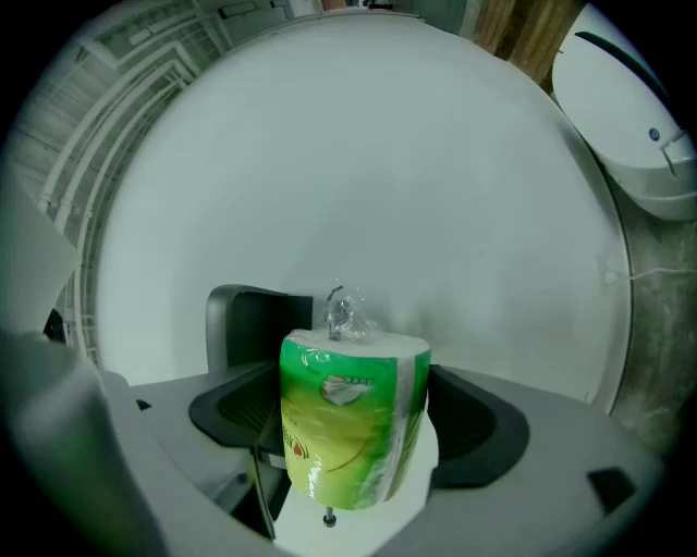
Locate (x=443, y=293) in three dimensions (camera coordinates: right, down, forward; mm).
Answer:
(103, 14, 163)

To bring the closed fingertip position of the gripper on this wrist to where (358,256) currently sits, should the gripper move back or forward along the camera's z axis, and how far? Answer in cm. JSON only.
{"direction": "forward", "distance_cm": 7.0}

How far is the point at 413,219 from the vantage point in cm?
17.3

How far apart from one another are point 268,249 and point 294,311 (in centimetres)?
8.3

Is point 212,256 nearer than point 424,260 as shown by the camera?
No

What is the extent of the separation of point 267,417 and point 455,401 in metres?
0.09

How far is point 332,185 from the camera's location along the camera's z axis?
187mm

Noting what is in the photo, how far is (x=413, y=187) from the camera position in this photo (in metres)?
0.18

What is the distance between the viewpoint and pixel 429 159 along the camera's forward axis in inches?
6.99

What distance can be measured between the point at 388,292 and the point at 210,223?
27.4cm

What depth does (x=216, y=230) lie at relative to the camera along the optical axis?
20.0 cm

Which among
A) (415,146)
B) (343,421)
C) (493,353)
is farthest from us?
(415,146)

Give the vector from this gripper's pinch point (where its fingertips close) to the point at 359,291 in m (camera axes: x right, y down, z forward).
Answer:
(0.019, -0.041, 0.067)

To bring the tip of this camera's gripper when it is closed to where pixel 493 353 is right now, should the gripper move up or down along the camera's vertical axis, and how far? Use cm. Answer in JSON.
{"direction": "down", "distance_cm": 3.4}

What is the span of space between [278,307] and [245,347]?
0.06 m

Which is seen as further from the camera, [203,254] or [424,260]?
[203,254]

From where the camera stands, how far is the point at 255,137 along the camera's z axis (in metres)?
0.21

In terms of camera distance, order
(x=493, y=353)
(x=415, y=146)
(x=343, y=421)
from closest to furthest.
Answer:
(x=343, y=421)
(x=493, y=353)
(x=415, y=146)

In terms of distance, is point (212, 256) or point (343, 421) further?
point (212, 256)

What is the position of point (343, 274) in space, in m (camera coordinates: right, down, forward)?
(-0.005, -0.006, 0.176)

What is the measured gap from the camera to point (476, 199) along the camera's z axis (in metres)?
0.17

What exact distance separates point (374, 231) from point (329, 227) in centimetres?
5.1

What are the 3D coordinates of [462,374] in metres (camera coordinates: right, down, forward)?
(0.051, 0.042, 0.059)

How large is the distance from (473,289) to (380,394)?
17.0cm

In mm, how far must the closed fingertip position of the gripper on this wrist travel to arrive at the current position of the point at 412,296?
102

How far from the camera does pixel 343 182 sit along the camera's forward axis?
186 millimetres

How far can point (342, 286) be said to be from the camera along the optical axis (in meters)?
0.17
